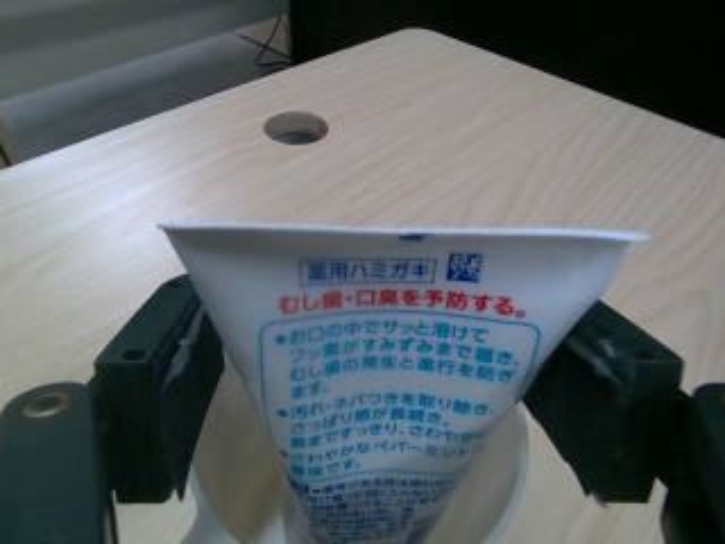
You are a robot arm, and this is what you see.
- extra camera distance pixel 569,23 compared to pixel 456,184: 46.7 cm
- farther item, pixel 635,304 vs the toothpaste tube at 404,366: pixel 635,304
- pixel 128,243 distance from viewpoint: 26.8 cm
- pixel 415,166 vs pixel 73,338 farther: pixel 415,166
